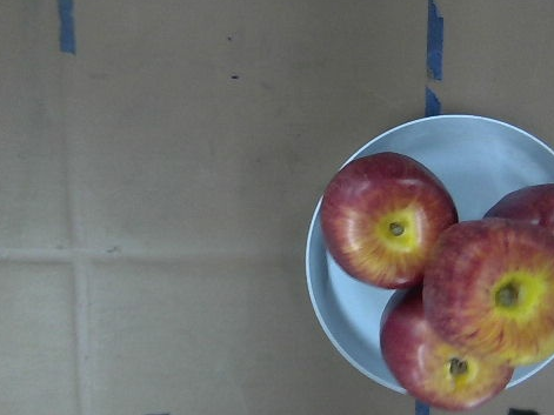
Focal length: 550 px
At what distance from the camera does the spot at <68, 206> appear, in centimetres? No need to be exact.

37 centimetres.

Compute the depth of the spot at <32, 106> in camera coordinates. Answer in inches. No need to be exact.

15 inches.

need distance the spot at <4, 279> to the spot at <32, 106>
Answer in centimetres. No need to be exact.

12 centimetres.

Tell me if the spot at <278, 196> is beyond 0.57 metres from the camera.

No.

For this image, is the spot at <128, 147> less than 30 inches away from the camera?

Yes.

